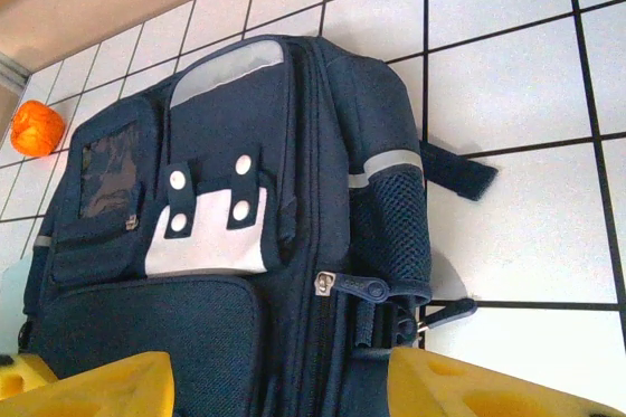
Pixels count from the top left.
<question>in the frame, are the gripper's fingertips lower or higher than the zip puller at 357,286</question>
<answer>Lower.</answer>
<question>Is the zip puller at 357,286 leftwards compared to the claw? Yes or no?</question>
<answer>No.</answer>
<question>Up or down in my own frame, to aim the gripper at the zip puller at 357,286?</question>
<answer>Down.</answer>
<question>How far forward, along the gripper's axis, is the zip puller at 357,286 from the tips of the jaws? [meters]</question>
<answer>Around 0.131 m.</answer>
